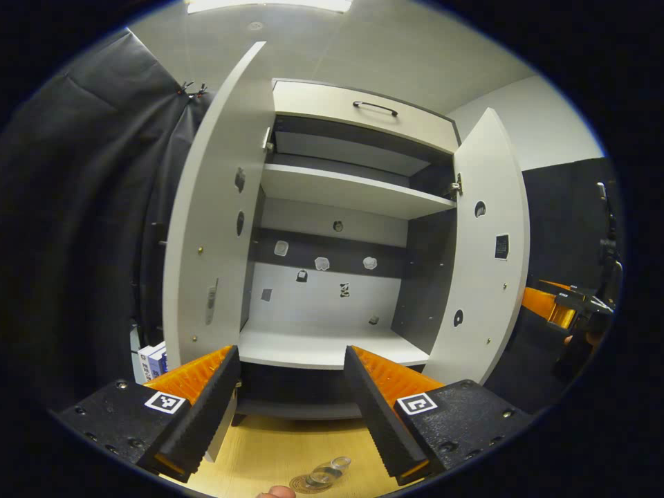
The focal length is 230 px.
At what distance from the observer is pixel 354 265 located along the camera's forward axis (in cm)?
67.1

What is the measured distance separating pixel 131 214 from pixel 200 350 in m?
0.622

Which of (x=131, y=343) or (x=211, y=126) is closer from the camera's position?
(x=211, y=126)

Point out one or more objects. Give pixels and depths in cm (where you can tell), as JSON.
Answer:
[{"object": "white cabinet", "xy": [337, 346], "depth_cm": 50.2}, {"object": "clear bottle", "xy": [328, 472]}, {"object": "round coaster", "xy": [301, 483]}]

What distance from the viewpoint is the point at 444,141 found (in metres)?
0.469

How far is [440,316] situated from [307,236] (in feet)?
1.451

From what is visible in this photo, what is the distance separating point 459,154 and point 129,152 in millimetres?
920

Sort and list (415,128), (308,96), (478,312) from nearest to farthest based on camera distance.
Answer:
(478,312) → (308,96) → (415,128)

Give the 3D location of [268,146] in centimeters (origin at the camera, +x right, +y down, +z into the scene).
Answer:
(-11.6, -23.3, 38.1)

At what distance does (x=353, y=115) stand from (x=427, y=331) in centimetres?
60.8

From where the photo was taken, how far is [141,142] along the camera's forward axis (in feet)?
1.369

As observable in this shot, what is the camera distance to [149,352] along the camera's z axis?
356 mm

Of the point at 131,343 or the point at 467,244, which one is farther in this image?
the point at 131,343

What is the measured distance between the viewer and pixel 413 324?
1.819 feet

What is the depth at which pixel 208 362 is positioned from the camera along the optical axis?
10.5 cm

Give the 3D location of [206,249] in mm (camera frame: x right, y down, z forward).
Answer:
(-116, 0, 181)

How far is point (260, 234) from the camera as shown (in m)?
0.624

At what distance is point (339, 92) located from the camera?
418 millimetres
